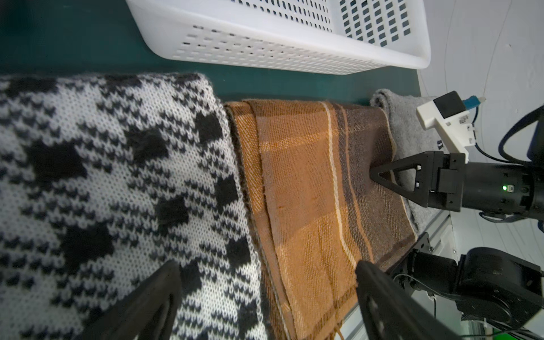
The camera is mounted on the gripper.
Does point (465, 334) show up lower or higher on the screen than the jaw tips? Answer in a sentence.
Point (465, 334) is lower in the picture.
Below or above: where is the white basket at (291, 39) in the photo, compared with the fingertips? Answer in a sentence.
The white basket at (291, 39) appears above the fingertips in the photo.
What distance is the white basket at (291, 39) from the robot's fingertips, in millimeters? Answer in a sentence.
The gap between the jaw tips and the white basket at (291, 39) is about 118 millimeters.
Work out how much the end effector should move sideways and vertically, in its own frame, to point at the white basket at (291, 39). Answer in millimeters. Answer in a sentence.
Aligning the claw with the white basket at (291, 39) in gripper coordinates takes 12 millimeters right and 100 millimeters up.
